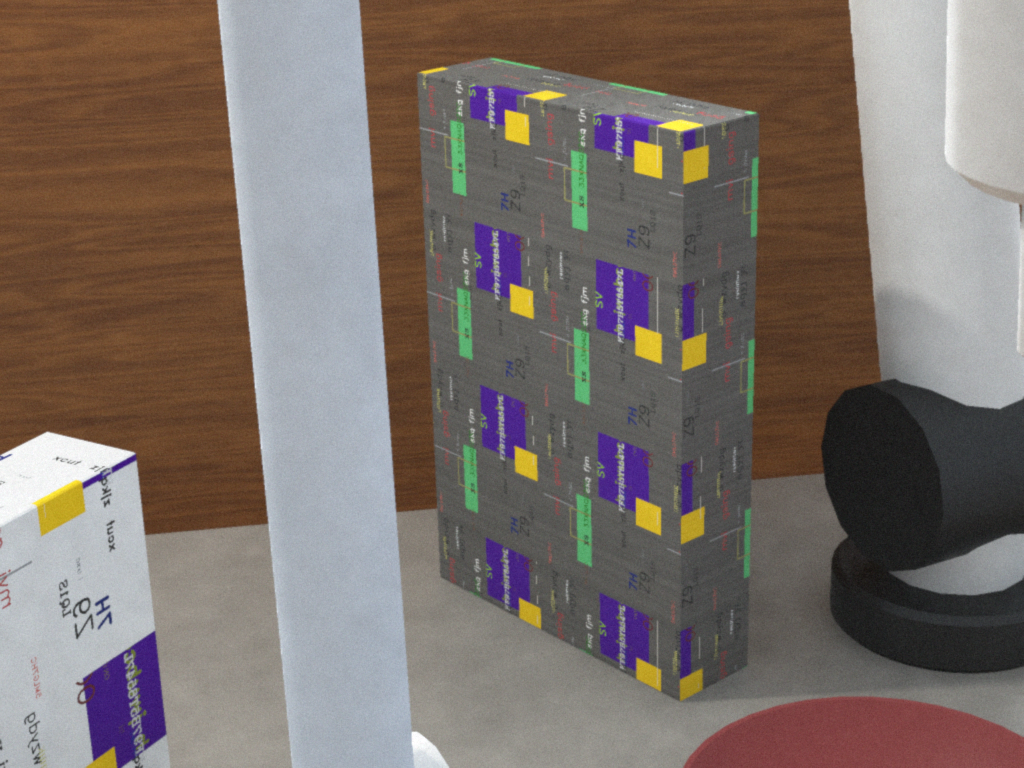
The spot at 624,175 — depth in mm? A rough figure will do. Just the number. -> 926
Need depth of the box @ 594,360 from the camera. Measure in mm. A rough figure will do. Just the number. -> 980
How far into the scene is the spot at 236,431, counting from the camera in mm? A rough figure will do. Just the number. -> 1275
